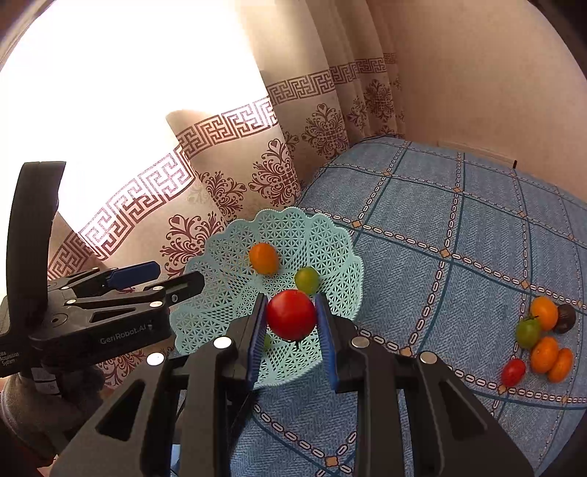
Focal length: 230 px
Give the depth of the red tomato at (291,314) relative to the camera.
Around 10.8 cm.
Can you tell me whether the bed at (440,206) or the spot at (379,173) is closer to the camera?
The bed at (440,206), it seems.
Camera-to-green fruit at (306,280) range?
The camera is 24.4 cm from the green fruit at (306,280).
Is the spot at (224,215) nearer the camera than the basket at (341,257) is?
no
